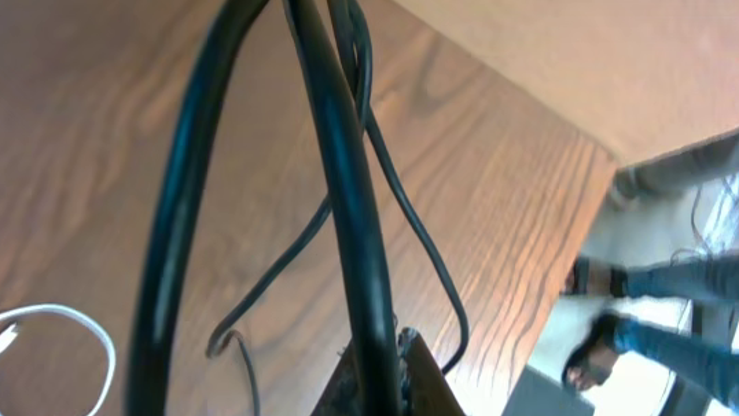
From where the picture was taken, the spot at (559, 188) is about 50 cm away.
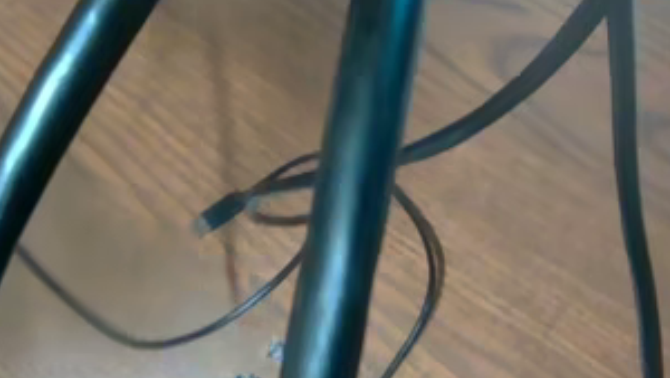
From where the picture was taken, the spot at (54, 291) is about 50 cm away.
